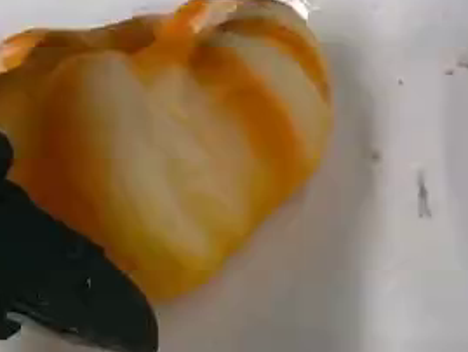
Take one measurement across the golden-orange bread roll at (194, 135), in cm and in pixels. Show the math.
True size ~ 6.2 cm
Edges: (87, 30), (271, 211)
Size in pixels = sqrt((271 - 87)**2 + (211 - 30)**2) = 258 px
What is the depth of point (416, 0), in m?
0.212
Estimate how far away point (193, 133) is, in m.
0.151
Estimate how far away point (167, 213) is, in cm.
14.4
